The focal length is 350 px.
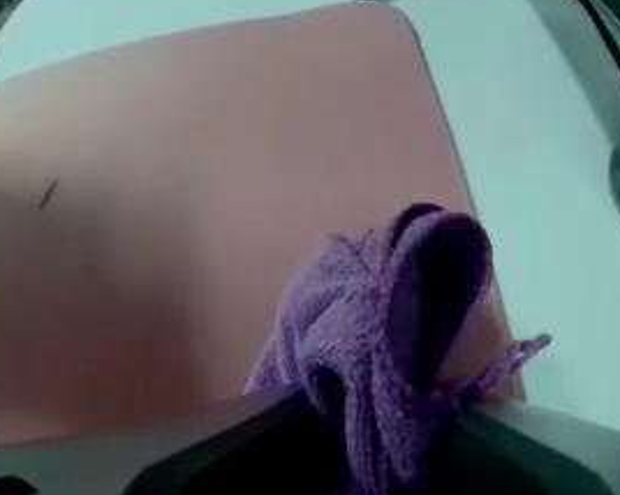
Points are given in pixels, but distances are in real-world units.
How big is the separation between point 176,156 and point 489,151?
0.168m

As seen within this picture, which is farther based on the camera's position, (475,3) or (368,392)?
(475,3)

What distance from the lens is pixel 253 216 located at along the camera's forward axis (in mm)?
165

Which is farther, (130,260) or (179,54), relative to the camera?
(179,54)

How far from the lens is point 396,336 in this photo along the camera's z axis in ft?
0.274

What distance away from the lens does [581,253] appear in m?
0.138

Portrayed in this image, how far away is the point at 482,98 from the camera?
177 millimetres

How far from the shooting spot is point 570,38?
191 mm

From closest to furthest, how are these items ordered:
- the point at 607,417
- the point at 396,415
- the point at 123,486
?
the point at 123,486 < the point at 396,415 < the point at 607,417

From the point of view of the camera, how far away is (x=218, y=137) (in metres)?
0.185

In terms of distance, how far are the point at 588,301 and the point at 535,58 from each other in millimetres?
168

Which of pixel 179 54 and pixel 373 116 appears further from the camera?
pixel 179 54

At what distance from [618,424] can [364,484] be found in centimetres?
12.2

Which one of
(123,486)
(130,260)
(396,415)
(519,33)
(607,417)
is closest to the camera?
(123,486)

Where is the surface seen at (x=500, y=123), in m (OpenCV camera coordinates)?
(0.106, -0.070, 0.169)

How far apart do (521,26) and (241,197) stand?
0.771 ft

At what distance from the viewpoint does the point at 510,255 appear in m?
0.143

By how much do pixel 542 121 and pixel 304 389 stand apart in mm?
191

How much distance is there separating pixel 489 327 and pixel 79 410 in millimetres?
185

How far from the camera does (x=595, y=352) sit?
0.121 metres

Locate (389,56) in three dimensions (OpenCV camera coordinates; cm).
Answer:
(4.6, -11.8, 19.2)

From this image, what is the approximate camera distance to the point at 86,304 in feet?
0.527

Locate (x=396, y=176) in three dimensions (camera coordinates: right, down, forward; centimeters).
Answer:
(4.2, -3.4, 16.3)
